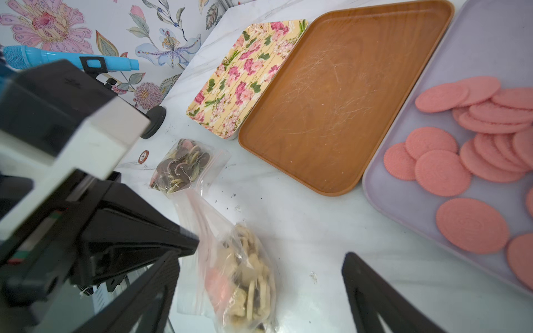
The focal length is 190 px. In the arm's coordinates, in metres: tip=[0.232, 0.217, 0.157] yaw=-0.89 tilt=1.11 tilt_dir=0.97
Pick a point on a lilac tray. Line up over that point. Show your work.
Lilac tray: at (409, 205)
Spot straight below the gripper: (325, 277)
Gap right in the image ≈ 0.095 m
Gap up in the image ≈ 0.058 m
Image right, in the arm's axes = (cos(yaw), sin(yaw)) = (cos(-0.89), sin(-0.89)) = (0.629, -0.777)
Image up, in the arm's axes = (-sin(yaw), cos(yaw)) = (0.777, 0.629)
Move = gap right × image right + gap up × image up = 0.095 × (0.629, -0.777) + 0.058 × (0.777, 0.629) = (0.105, -0.037) m
Target = tip + move = (0.232, 0.217) + (0.105, -0.037) = (0.337, 0.180) m
Distance to move = √(0.105² + (-0.037)²) = 0.111 m
Lined up before moving (within 0.02 m)? 0.111 ≥ 0.02, so no
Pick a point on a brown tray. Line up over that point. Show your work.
Brown tray: at (315, 127)
Spot straight below the gripper: (325, 277)
Gap right in the image ≈ 0.019 m (measured in the arm's xy plane; from this camera angle, the point appears left of the landing spot)
Gap up in the image ≈ 0.184 m
Image right, in the arm's axes = (cos(yaw), sin(yaw)) = (cos(-0.89), sin(-0.89)) = (0.629, -0.777)
Image up, in the arm's axes = (-sin(yaw), cos(yaw)) = (0.777, 0.629)
Move = gap right × image right + gap up × image up = 0.019 × (0.629, -0.777) + 0.184 × (0.777, 0.629) = (0.155, 0.101) m
Target = tip + move = (0.232, 0.217) + (0.155, 0.101) = (0.387, 0.318) m
Distance to move = √(0.155² + 0.101²) = 0.185 m
Lined up before moving (within 0.02 m)? 0.185 ≥ 0.02, so no
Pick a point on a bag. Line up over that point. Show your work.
Bag: at (191, 165)
Spot straight below the gripper: (325, 277)
Gap right in the image ≈ -0.219 m
Gap up in the image ≈ 0.176 m
Image right, in the arm's axes = (cos(yaw), sin(yaw)) = (cos(-0.89), sin(-0.89)) = (0.629, -0.777)
Image up, in the arm's axes = (-sin(yaw), cos(yaw)) = (0.777, 0.629)
Move = gap right × image right + gap up × image up = -0.219 × (0.629, -0.777) + 0.176 × (0.777, 0.629) = (-0.001, 0.281) m
Target = tip + move = (0.232, 0.217) + (-0.001, 0.281) = (0.231, 0.498) m
Distance to move = √((-0.001)² + 0.281²) = 0.281 m
Lined up before moving (within 0.02 m)? 0.281 ≥ 0.02, so no
